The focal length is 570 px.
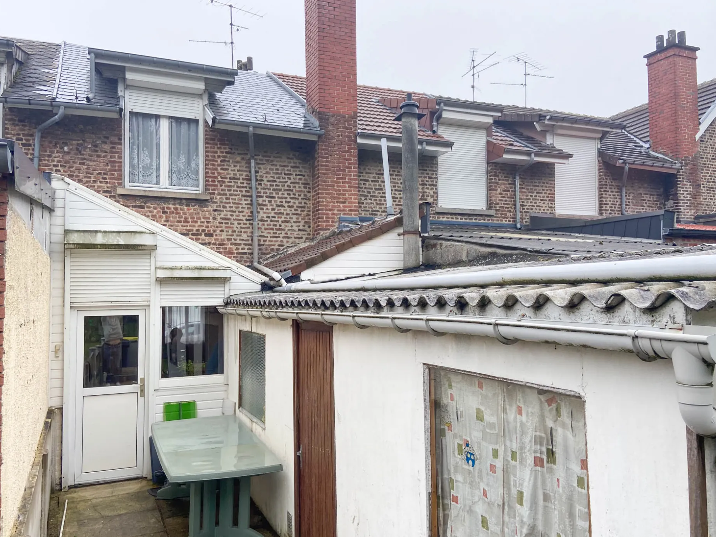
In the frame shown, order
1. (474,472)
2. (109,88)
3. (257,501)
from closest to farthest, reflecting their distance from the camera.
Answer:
(474,472) < (257,501) < (109,88)

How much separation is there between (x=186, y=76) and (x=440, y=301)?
7968 millimetres

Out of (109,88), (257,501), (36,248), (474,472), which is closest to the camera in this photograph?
(474,472)

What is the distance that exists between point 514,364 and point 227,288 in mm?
6193

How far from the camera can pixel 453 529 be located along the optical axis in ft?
11.3

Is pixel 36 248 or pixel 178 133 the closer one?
pixel 36 248

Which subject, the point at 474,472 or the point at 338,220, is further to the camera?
the point at 338,220

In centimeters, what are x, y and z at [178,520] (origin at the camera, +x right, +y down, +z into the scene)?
(-215, 301, 676)

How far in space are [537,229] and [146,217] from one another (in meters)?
7.89

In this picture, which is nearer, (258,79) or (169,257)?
(169,257)

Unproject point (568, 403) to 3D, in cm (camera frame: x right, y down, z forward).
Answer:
(97, 62, 261)

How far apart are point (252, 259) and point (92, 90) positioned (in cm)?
361

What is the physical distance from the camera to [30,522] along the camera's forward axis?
4.38 m

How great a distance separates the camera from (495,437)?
3100mm

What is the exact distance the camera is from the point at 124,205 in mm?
9123

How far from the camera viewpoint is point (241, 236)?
391 inches

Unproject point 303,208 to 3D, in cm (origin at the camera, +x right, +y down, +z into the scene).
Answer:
(-99, -110, 1045)

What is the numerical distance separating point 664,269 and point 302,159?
8.91 m

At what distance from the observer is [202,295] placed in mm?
8341

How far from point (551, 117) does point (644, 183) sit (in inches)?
128

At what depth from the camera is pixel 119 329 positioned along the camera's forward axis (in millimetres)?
8183

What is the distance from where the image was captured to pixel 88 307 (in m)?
7.93

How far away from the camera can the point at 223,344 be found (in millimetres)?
8744
